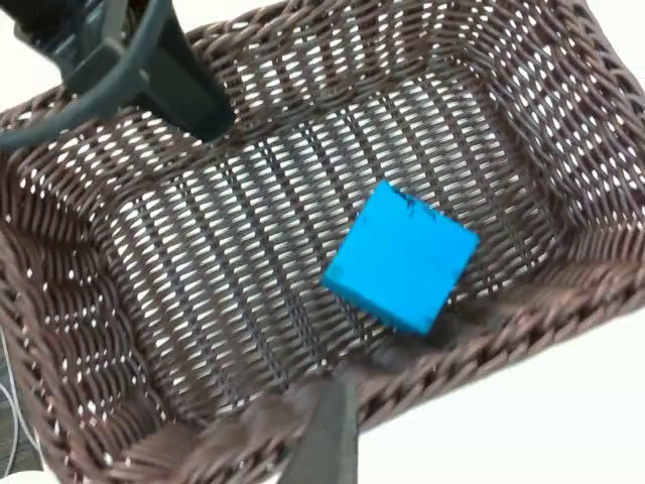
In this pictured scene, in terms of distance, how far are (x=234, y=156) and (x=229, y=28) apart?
112 millimetres

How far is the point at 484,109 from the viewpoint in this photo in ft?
1.293

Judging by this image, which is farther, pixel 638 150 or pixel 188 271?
pixel 188 271

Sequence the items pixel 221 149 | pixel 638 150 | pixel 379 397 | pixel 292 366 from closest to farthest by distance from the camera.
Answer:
pixel 379 397
pixel 638 150
pixel 292 366
pixel 221 149

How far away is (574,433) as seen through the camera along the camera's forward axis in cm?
41.7

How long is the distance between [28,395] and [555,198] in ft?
0.987

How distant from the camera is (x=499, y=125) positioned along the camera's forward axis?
390mm

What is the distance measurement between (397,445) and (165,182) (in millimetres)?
232

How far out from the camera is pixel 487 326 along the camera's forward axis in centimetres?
27.7

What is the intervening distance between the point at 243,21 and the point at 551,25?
0.159 m

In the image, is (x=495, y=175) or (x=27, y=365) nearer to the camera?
(x=27, y=365)

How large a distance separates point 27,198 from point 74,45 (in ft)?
0.354

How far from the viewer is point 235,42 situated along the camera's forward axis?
305mm

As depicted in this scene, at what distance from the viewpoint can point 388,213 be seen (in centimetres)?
27.7

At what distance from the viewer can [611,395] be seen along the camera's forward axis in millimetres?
424

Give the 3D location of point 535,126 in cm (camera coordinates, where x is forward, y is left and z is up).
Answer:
(36.5, -12.6, 7.9)

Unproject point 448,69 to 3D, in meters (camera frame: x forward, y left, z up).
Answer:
(0.400, -0.083, 0.123)

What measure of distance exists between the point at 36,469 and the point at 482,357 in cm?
30.9

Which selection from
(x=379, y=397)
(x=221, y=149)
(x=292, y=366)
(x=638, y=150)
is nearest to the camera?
(x=379, y=397)

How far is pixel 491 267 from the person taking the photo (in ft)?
1.212

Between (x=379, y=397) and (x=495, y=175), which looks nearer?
(x=379, y=397)

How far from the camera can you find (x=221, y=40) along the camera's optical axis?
11.80 inches

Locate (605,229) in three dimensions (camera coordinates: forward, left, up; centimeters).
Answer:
(33.2, -15.2, 1.6)
